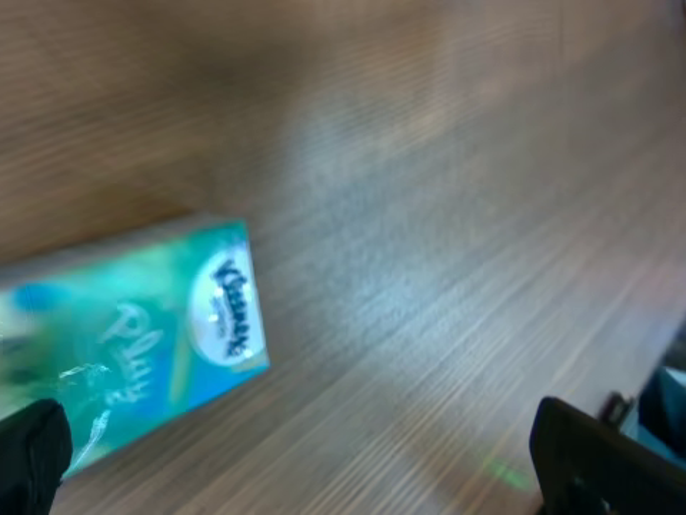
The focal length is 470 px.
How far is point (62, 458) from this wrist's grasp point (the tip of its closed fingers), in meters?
0.048

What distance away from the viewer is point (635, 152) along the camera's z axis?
1.367 ft

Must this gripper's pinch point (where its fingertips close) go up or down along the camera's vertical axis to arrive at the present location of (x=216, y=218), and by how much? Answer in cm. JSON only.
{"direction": "up", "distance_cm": 4.7}

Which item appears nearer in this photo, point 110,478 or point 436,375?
point 110,478

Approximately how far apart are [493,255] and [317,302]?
135 millimetres

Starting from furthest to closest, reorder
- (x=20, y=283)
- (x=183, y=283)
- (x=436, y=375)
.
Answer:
(x=436, y=375)
(x=183, y=283)
(x=20, y=283)

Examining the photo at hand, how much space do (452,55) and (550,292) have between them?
196mm

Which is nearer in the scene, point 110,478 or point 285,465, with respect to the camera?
point 110,478

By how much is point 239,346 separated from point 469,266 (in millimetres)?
166

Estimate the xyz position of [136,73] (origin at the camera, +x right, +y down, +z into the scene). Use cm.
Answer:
(-6.0, -5.4, 13.0)

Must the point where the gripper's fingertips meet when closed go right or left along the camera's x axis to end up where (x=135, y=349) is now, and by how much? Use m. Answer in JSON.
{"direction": "left", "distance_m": 0.044}

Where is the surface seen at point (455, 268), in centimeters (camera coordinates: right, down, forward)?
(6.0, 0.6, 25.8)

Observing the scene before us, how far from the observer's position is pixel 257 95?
15.8 cm

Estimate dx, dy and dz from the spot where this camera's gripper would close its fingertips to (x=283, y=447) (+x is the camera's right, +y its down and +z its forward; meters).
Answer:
(-0.015, 0.046, 0.099)

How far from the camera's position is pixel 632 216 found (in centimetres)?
43.9

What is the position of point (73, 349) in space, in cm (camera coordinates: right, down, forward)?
(-6.4, 2.2, 10.4)

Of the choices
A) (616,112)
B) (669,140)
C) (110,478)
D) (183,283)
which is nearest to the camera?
(183,283)

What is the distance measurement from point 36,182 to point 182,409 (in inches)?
2.92

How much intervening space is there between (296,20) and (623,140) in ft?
1.099

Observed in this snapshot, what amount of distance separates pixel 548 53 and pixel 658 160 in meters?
0.247

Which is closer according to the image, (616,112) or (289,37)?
(289,37)

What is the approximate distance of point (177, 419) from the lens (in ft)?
0.515

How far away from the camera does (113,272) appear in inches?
4.27

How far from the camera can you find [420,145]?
0.222m

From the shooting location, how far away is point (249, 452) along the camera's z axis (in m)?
0.181

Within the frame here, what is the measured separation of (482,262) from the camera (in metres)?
0.276

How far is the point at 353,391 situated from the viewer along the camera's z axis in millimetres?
217
